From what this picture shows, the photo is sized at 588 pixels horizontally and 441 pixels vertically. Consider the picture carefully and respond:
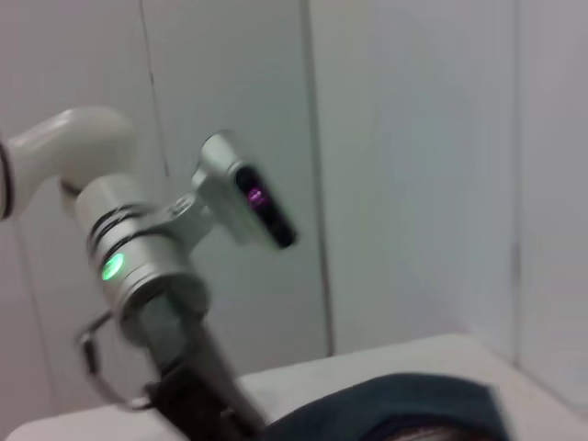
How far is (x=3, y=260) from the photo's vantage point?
139.5 centimetres

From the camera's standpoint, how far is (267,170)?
142.7cm

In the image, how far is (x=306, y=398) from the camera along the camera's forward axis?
69.6cm

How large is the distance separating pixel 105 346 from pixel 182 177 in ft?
1.696

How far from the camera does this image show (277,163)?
56.07 inches

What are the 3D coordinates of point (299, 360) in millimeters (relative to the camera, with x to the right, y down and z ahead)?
(0, 394, 1591)

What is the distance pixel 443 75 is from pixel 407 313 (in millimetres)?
424

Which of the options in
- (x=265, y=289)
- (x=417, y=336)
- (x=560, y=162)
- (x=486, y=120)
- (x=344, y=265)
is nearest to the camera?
(x=560, y=162)

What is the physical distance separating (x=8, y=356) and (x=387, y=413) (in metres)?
1.468

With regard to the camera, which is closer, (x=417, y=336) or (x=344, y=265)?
(x=417, y=336)

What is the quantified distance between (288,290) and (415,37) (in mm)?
897

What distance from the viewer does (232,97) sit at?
1.366 metres

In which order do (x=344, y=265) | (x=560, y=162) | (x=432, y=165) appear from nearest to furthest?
(x=560, y=162)
(x=432, y=165)
(x=344, y=265)

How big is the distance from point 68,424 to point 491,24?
673 millimetres

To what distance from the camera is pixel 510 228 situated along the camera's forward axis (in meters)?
0.639

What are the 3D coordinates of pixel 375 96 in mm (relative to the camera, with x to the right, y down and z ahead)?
(127, -213, 941)

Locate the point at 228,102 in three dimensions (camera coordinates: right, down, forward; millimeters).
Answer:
(-176, -296, 1368)

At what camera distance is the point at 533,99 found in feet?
1.859

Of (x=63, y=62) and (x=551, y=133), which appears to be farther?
(x=63, y=62)

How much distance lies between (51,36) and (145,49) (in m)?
0.207

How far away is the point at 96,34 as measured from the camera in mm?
1288

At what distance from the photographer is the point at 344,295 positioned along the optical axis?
1328 mm

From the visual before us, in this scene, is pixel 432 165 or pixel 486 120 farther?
pixel 432 165
